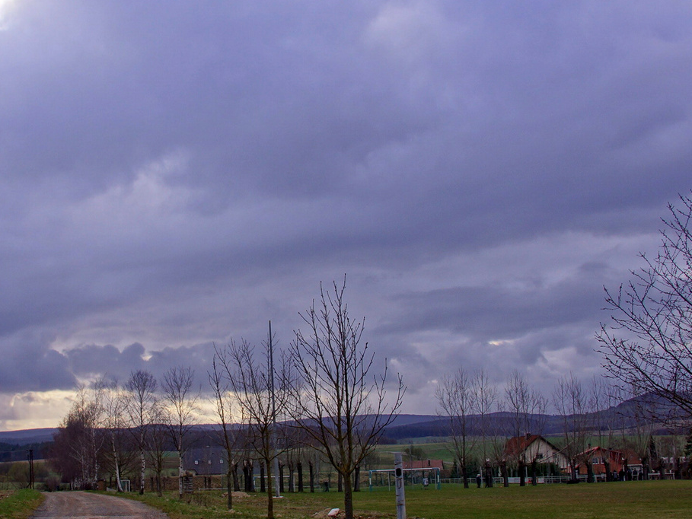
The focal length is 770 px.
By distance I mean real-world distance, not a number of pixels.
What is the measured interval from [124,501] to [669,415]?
3225 cm

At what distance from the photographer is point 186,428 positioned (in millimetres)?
52418

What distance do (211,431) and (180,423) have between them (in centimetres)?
661

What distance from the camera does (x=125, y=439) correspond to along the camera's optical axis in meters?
66.8

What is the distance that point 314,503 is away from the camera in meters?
47.1

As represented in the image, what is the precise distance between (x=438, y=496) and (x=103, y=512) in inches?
1250

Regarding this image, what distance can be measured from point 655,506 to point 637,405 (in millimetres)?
25702

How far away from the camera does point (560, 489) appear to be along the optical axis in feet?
201

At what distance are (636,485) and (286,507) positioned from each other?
1341 inches

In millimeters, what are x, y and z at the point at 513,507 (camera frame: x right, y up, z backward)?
(8194, -12477, -39652)

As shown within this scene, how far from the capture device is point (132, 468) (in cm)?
6733

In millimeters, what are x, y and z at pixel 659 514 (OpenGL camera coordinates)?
(11843, -9819, -31041)

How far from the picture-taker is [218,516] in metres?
27.7

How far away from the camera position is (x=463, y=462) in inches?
2916

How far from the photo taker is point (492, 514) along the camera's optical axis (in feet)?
115

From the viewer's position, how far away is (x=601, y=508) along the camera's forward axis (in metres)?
36.2

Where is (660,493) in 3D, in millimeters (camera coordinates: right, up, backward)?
(18604, -14151, -48662)

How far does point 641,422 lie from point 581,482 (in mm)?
65602
